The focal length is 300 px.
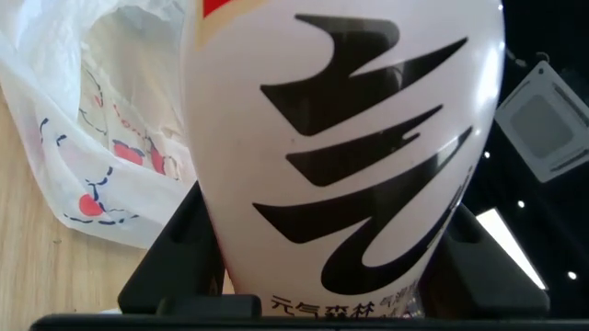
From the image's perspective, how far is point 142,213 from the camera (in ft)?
0.640

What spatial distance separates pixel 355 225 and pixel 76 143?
17.4cm

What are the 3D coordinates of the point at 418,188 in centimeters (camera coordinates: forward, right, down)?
(6.3, 2.6, 0.5)

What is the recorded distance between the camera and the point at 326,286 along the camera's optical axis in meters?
0.075

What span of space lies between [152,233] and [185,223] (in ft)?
0.479

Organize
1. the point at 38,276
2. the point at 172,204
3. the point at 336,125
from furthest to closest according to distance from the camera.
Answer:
the point at 172,204 > the point at 38,276 > the point at 336,125

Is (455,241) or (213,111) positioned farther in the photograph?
(455,241)

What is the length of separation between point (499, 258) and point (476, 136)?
0.117 feet

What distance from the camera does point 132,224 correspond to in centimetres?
19.9

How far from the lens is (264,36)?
52 mm

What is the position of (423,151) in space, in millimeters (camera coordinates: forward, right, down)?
(60, 26, -3)

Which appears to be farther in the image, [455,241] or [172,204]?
[172,204]

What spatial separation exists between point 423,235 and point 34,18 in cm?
23.9

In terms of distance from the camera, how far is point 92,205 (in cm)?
18.2

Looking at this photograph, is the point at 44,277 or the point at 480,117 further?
the point at 44,277

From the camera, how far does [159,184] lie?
195mm

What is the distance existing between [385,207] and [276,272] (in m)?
0.032

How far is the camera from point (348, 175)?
2.36 inches

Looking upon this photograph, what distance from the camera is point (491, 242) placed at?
3.17 inches

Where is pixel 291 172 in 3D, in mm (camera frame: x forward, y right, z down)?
(60, -1, 1)

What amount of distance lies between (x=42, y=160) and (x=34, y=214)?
1.24 inches

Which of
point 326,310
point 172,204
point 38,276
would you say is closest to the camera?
point 326,310

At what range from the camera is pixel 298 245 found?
6.9 cm
